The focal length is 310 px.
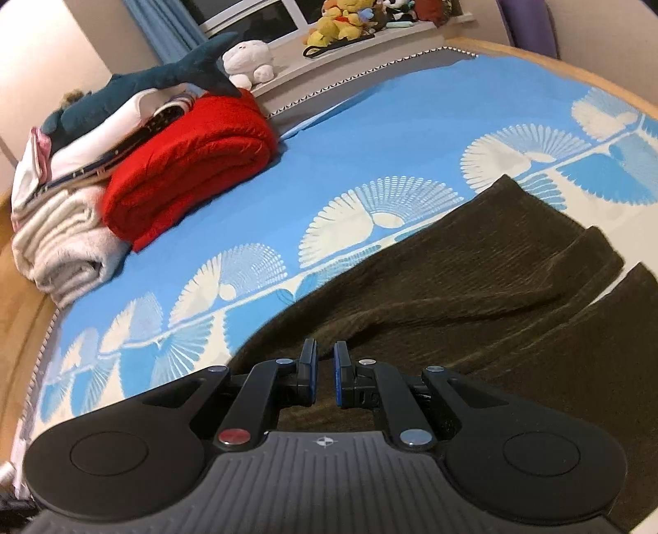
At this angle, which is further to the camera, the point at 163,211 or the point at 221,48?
the point at 163,211

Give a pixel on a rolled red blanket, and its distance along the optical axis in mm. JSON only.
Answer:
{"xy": [185, 164], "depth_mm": 703}

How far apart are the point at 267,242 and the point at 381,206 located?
8.73 inches

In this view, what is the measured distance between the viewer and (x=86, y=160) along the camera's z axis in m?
0.713

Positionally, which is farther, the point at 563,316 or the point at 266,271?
the point at 266,271

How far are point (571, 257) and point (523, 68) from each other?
2.236 feet

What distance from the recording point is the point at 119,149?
72.5cm

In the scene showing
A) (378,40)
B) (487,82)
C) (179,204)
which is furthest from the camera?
(378,40)

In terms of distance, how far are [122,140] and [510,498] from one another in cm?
103.1

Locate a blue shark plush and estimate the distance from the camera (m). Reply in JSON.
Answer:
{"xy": [164, 78], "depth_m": 0.706}

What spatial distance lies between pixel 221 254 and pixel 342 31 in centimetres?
112.4

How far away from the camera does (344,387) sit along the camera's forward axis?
0.093 meters

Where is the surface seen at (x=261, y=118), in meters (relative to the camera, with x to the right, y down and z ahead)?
(-0.188, -0.464, 0.798)

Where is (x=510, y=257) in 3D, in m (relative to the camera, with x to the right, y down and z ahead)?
(0.219, -0.025, 0.322)

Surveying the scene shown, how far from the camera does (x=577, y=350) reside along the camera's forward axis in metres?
0.219

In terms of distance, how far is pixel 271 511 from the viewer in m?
0.038

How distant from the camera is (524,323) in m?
0.268

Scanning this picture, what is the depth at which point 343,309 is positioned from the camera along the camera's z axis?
0.382 meters

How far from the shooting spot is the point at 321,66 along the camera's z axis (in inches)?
39.40

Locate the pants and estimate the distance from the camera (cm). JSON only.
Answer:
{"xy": [472, 279], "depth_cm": 33.0}
